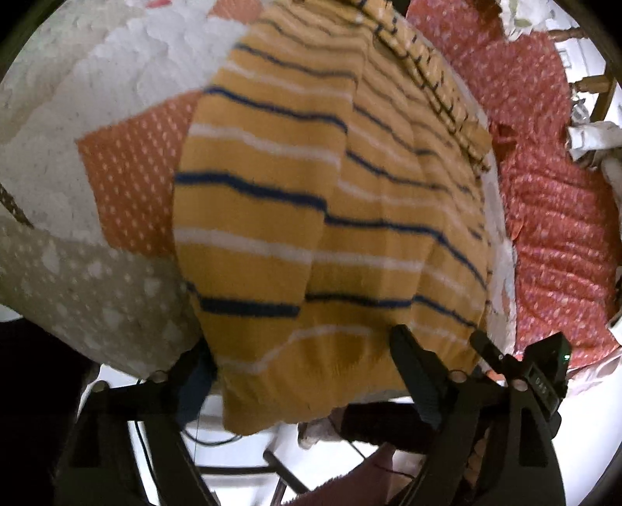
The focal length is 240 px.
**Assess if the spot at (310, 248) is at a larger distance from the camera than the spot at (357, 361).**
Nope

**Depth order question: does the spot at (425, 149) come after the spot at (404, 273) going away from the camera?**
Yep

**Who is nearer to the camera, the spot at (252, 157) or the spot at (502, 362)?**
Pretty sure it's the spot at (252, 157).

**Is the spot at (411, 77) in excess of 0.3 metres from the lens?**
Nope

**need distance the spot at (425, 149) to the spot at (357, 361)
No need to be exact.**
About 0.16 metres.

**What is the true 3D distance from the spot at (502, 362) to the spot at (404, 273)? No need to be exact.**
I'd say 0.20 metres.

